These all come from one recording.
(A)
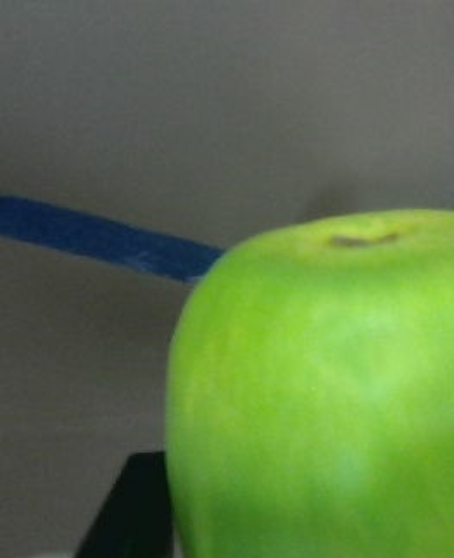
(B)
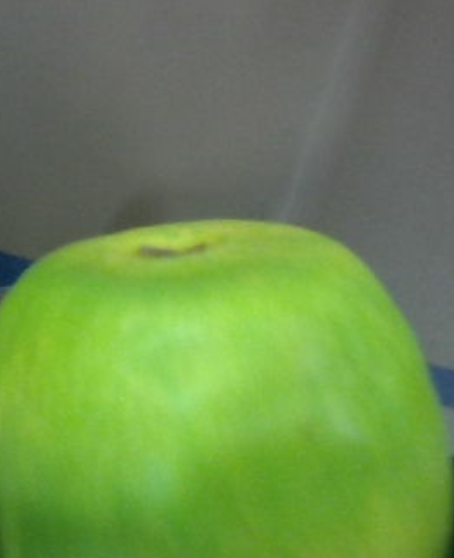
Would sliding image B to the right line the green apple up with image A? yes
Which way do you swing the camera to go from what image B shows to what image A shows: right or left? left
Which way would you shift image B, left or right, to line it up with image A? right
